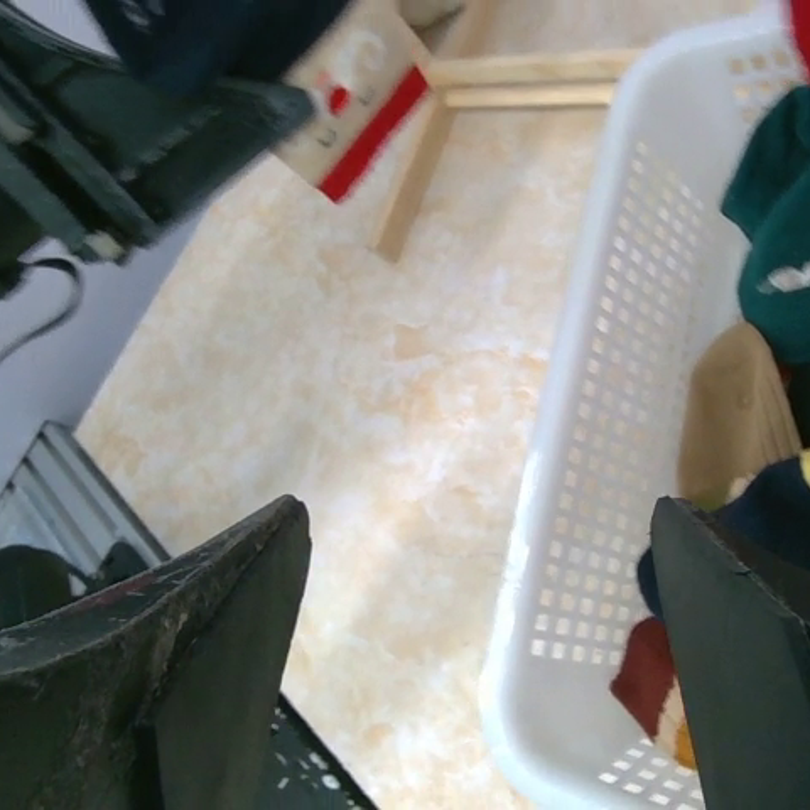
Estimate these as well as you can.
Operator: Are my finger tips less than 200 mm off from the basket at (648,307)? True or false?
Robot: false
